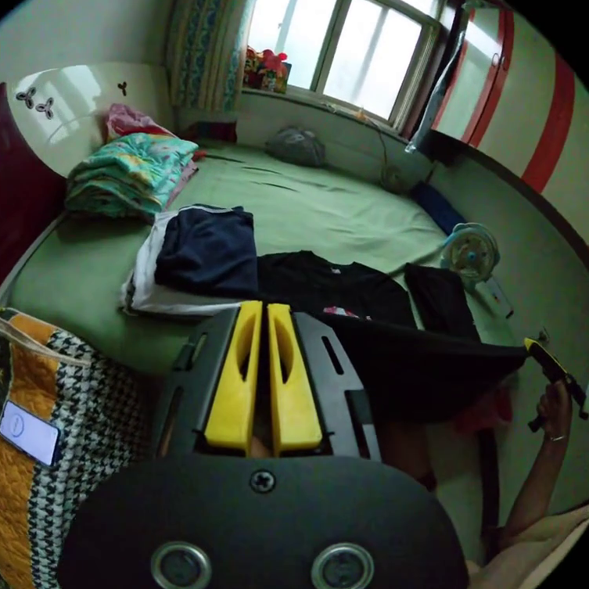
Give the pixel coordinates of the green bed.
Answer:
(326,208)

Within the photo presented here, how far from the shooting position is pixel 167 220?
2.227 feet

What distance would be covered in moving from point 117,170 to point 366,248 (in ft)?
3.726

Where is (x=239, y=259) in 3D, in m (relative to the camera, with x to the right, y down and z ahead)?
(-0.164, -0.109, 0.651)

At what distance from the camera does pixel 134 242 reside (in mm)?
653

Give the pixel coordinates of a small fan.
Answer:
(472, 252)

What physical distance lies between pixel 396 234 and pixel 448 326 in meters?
0.756

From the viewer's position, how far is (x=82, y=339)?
411 millimetres

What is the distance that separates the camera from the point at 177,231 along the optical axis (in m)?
0.553

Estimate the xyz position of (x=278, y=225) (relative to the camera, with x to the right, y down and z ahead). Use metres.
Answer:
(-0.064, -0.305, 0.951)

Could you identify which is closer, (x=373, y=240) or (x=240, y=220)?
(x=240, y=220)

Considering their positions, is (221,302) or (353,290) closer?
(221,302)

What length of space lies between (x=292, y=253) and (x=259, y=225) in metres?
0.211

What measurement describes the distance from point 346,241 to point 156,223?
2.677ft

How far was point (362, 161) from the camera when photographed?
199.4 cm

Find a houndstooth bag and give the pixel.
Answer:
(37, 435)

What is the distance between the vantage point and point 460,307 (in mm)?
840

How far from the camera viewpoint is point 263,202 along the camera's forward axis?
42.31 inches

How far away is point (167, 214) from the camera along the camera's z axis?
70.8cm
